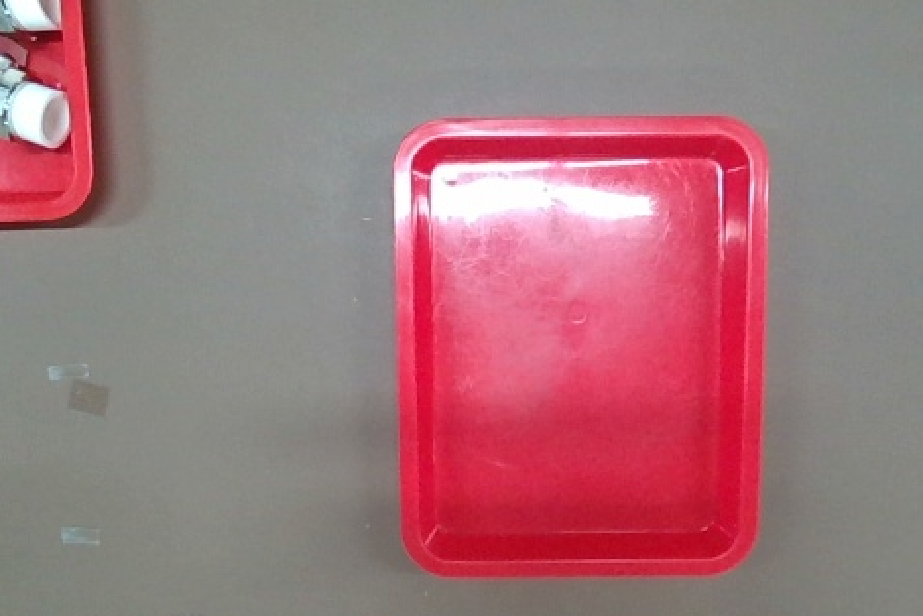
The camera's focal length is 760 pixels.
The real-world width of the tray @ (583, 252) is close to 26.3cm.
